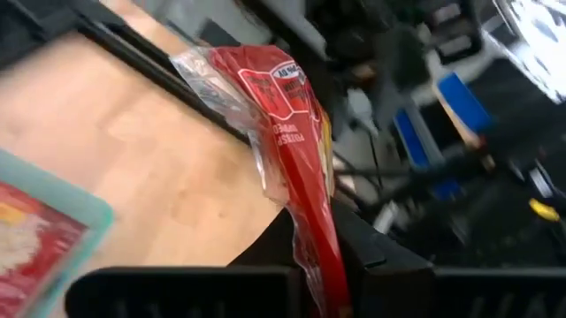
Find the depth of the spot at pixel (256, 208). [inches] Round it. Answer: Approximately 21 in.
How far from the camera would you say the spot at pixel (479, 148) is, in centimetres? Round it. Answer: Maybe 59 cm.
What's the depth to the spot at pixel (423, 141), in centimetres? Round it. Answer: That's 299 cm.
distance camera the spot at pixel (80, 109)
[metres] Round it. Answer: Its depth is about 0.40 m.
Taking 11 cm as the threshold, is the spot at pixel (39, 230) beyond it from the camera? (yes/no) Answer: yes
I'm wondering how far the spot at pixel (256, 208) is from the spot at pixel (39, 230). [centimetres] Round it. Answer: Approximately 32 cm.
